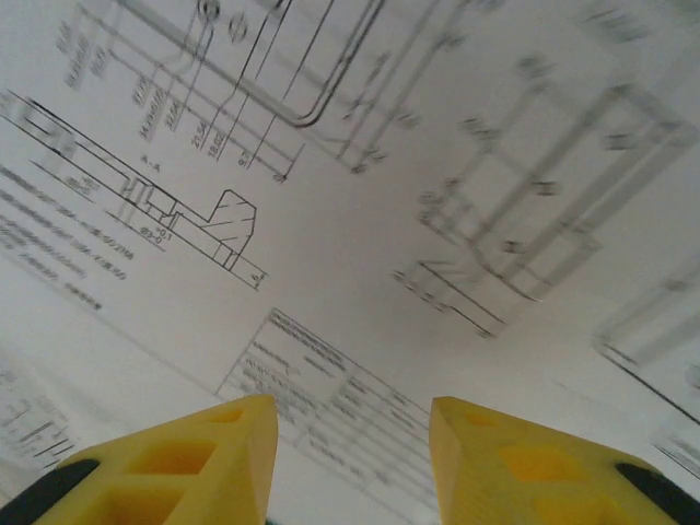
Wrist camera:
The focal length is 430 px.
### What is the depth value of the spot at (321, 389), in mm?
approximately 133 millimetres

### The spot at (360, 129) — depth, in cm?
approximately 9.3 centimetres

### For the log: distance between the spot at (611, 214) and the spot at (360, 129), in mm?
approximately 54 millimetres

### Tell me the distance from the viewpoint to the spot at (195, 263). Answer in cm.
approximately 12.7 centimetres

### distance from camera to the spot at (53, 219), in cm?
approximately 14.1 centimetres

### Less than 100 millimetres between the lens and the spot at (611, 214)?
yes

